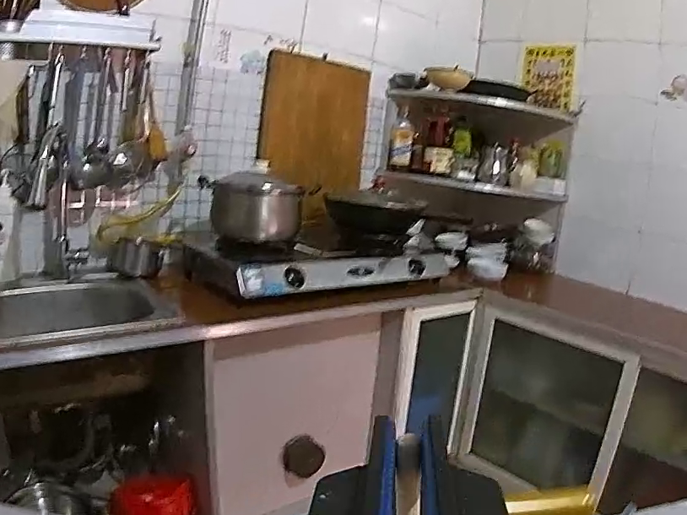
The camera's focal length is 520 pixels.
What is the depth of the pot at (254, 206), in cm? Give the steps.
Actual size ≈ 17.8 cm
Edges: (256, 171), (256, 242)
Size in pixels = 242 − 171 = 71 px
Distance from the camera = focal length × actual size / size in pixels = 520 × 17.8 / 71 = 130.4 cm
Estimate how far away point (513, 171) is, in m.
1.929
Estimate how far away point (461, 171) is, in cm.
193.4
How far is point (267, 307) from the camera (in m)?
1.161
